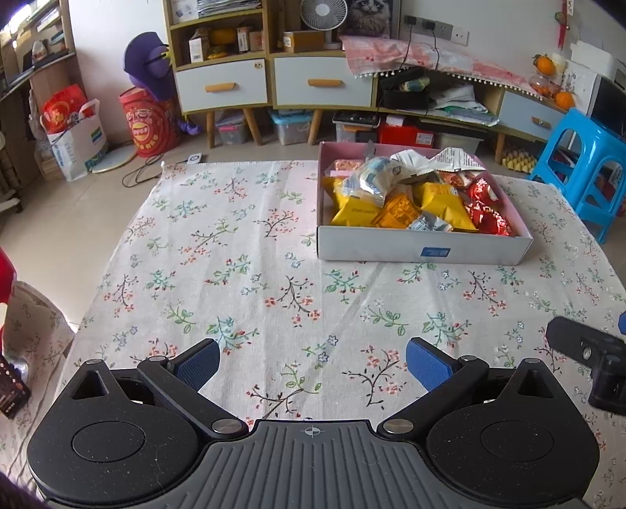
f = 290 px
Question: In this image, is the spot at pixel [389, 398] over 20 inches away from the camera? (Y/N)
Answer: N

Question: Not the pixel distance, the real one: how far is the spot at pixel [378, 33] from the spot at pixel [72, 166]?
Answer: around 64.4 inches

Question: depth of the spot at pixel [373, 300]
Answer: around 11.0 inches

Question: Which is at a greater distance from the camera, the spot at pixel [378, 33] or the spot at pixel [407, 297]?
Answer: the spot at pixel [378, 33]

Question: Check whether the distance from the camera to the spot at pixel [72, 166] exceeds 30 inches. (Y/N)
Answer: Y

Question: What distance separates the spot at pixel [339, 363] from the camera?
Answer: around 9.4 inches

